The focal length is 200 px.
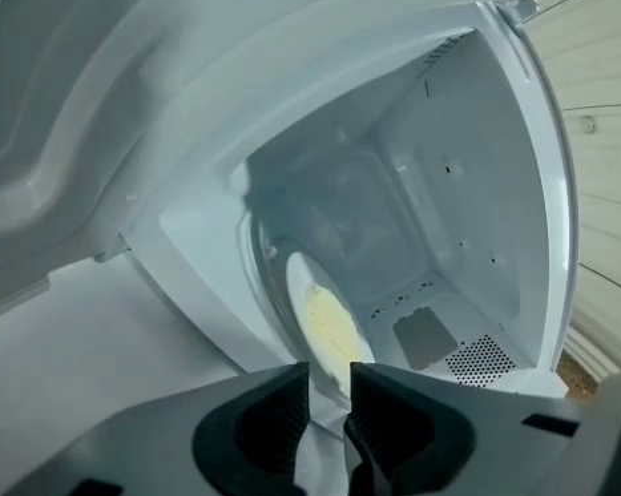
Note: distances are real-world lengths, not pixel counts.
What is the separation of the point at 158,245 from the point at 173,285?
22 mm

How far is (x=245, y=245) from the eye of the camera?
5.56 inches

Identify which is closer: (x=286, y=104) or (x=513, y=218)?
(x=286, y=104)

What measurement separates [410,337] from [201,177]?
0.308m

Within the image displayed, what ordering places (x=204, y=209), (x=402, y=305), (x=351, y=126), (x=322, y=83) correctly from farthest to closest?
(x=402, y=305)
(x=351, y=126)
(x=204, y=209)
(x=322, y=83)

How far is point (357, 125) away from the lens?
214mm

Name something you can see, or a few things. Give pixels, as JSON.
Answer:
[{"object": "plate", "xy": [325, 329]}]

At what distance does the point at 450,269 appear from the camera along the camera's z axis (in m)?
0.278

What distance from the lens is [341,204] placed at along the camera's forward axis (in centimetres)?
32.7

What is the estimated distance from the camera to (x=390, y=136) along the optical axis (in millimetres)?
226

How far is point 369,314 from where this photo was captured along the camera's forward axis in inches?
14.16

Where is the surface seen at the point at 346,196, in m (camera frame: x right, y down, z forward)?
(0.058, -0.086, 0.322)

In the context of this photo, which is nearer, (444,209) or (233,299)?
(233,299)

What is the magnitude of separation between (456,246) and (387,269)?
13.9 cm

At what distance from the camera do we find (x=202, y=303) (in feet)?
0.320

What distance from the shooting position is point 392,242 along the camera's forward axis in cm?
33.8

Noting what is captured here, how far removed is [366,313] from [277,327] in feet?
0.945

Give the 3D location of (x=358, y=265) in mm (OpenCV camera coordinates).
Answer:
(86, 31, 355)
